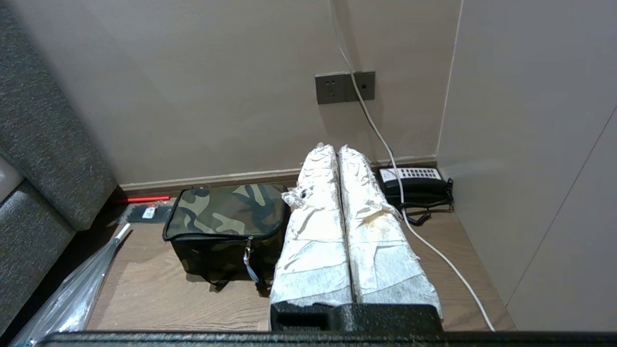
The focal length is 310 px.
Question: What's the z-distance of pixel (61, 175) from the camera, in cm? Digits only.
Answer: 86

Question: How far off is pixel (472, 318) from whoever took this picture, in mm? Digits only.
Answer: 720

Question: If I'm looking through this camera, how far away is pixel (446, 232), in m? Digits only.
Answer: 0.92

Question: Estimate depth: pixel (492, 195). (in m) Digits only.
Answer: 0.75

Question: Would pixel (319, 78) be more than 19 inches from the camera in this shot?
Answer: Yes

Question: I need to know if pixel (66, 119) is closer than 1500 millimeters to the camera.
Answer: Yes

